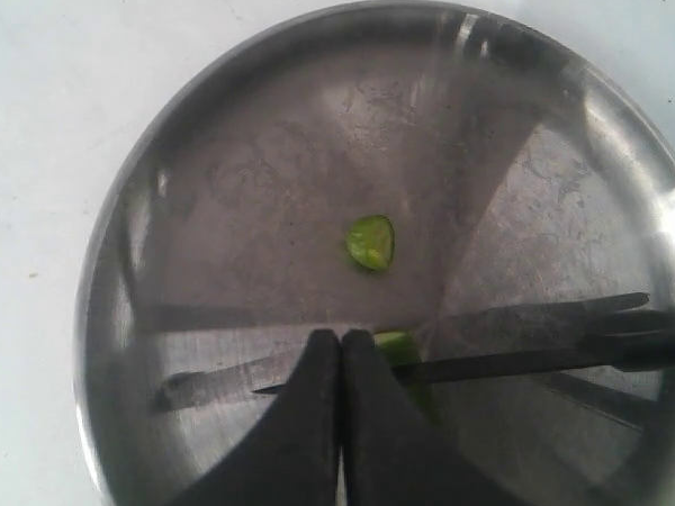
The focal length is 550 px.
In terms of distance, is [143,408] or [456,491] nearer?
[456,491]

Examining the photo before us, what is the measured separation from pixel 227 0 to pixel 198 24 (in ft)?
0.06

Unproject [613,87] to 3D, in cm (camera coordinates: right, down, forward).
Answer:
(12.6, -7.6, 25.2)

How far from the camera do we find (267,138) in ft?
0.72

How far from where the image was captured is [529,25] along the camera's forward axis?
258mm

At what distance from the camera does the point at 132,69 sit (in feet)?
0.72

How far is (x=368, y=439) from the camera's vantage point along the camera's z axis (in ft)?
0.26

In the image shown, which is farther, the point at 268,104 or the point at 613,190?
the point at 613,190

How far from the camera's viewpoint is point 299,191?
0.22m

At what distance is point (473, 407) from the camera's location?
0.23 meters

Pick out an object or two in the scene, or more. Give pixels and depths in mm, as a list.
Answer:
- slim black knife (504, 363): 229 mm

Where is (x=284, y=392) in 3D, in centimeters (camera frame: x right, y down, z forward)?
(-0.9, 2.2, 9.0)

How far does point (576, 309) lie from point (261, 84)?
6.38 inches

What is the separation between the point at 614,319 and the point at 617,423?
4.2 centimetres

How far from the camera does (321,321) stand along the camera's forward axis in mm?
218

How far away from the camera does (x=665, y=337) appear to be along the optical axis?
24.0cm

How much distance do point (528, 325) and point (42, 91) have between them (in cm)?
21.5
